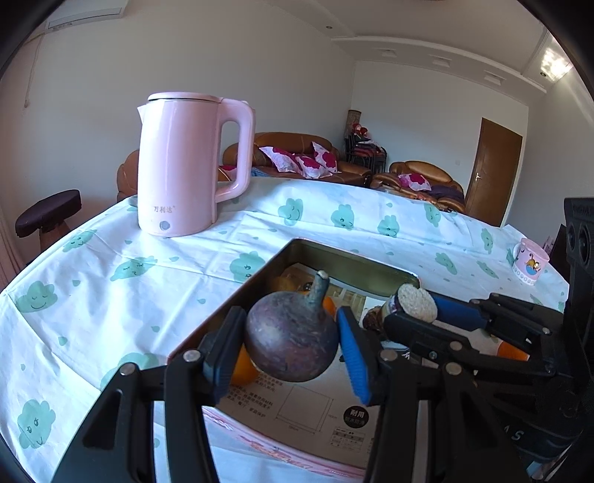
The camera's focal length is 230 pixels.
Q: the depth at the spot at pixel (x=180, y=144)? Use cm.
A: about 27 centimeters
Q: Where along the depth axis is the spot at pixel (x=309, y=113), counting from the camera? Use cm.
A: about 306 centimeters
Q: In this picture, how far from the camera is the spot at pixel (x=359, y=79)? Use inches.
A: about 137 inches
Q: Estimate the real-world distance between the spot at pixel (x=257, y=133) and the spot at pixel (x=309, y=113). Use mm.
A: about 1163 millimeters
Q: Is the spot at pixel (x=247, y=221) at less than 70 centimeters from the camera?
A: yes
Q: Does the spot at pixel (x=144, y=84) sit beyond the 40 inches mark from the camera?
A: yes
